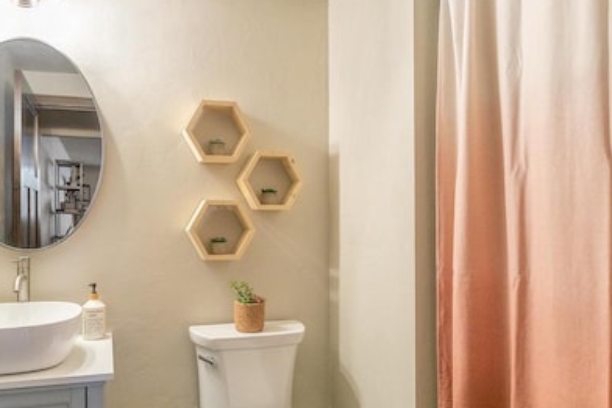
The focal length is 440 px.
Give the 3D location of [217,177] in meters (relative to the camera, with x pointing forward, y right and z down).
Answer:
(1.87, -0.39, -0.11)

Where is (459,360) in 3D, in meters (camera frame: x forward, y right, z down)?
(1.31, 0.42, 0.45)

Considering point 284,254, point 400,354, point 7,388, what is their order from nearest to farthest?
1. point 7,388
2. point 400,354
3. point 284,254

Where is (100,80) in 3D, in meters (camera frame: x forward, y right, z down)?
(1.70, -0.83, -0.50)

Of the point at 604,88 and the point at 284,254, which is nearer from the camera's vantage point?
the point at 604,88

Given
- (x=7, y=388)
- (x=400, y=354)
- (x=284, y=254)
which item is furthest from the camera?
(x=284, y=254)

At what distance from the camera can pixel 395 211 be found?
1.61 meters

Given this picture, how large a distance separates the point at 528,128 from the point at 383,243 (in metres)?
0.63

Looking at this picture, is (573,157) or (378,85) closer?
(573,157)

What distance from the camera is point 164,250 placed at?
1.76 metres

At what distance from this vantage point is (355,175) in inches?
74.0

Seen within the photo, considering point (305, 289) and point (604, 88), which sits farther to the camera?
point (305, 289)

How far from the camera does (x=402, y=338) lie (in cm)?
155

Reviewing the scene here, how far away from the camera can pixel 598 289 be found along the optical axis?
1.05m

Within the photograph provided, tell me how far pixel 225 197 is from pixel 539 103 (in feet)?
3.83

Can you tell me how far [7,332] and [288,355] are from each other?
103 cm

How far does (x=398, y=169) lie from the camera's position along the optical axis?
5.27 ft

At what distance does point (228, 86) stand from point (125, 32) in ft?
1.55

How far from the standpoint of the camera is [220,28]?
192 centimetres

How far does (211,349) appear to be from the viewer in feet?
5.39

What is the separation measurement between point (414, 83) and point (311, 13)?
800mm

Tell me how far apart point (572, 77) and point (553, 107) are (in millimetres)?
71

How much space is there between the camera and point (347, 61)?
1957 mm
